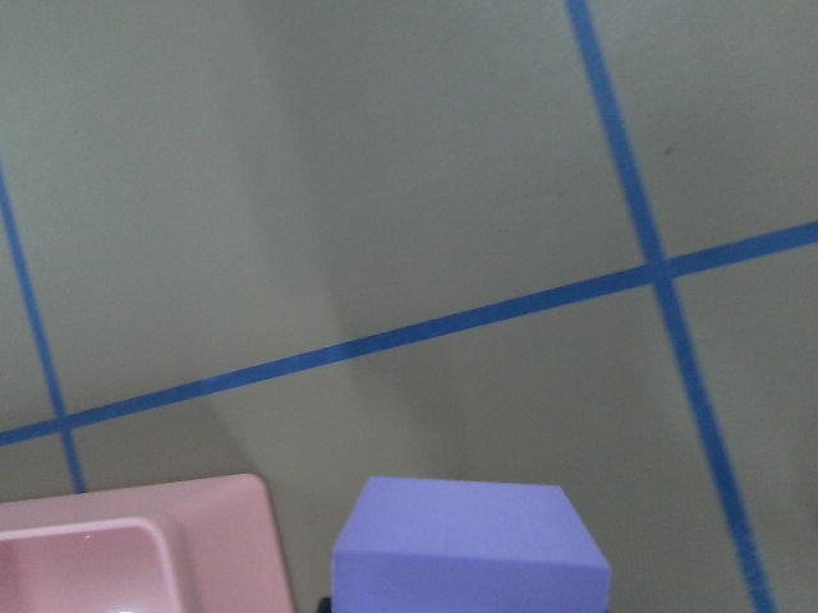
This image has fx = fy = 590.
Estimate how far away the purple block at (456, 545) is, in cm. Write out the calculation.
True size: about 5.6 cm
Edges: (335, 545), (596, 545)
Size in pixels = 596 - 335 = 261 px
Depth = focal length * true size / size in pixels = 590 * 5.6 / 261 = 12.7 cm
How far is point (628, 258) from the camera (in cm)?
29.6
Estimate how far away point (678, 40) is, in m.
0.287
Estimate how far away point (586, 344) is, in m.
0.303
